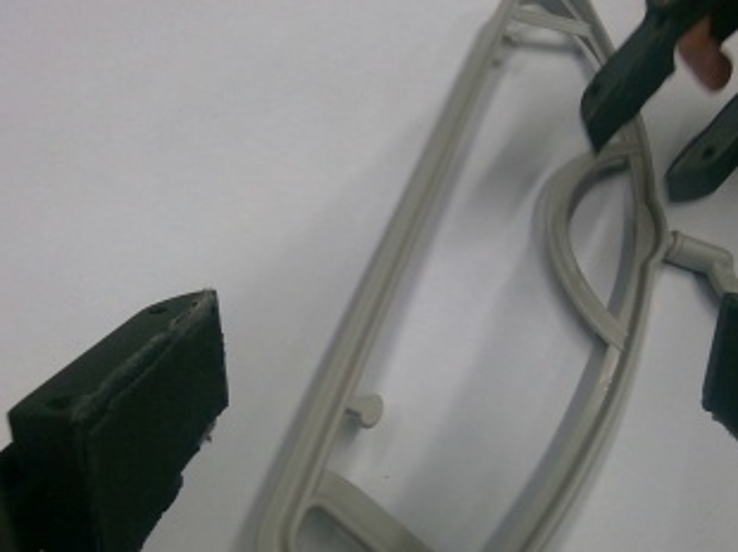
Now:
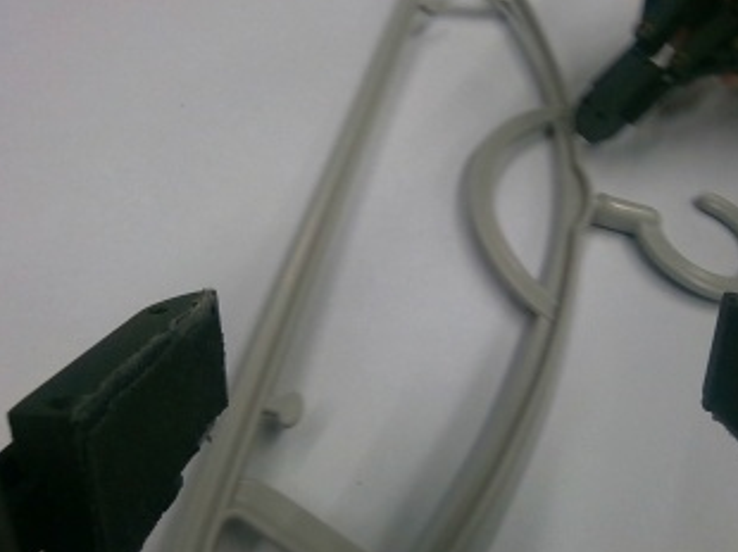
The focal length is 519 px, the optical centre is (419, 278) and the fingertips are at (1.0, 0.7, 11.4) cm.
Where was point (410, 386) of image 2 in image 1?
[484, 396]
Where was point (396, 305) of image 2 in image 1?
[471, 321]
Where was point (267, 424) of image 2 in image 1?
[349, 422]
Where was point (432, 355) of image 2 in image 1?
[505, 370]
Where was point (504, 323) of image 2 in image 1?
[575, 348]
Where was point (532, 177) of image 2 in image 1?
[606, 210]
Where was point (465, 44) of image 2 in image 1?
[542, 77]
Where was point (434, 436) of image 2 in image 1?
[505, 444]
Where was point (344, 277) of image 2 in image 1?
[420, 291]
